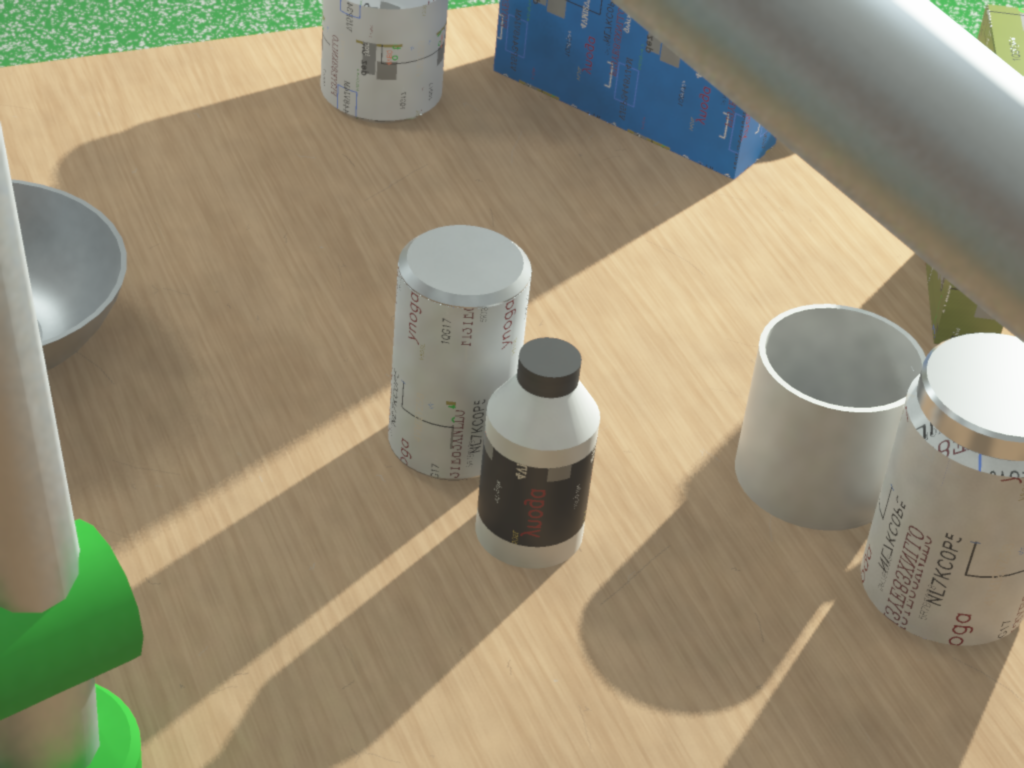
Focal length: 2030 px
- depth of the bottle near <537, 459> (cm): 96.8
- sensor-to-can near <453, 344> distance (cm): 99.6
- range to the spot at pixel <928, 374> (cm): 93.9
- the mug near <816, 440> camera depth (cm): 101.7
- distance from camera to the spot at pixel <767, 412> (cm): 103.1
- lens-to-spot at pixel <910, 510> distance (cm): 95.9
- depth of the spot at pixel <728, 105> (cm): 127.0
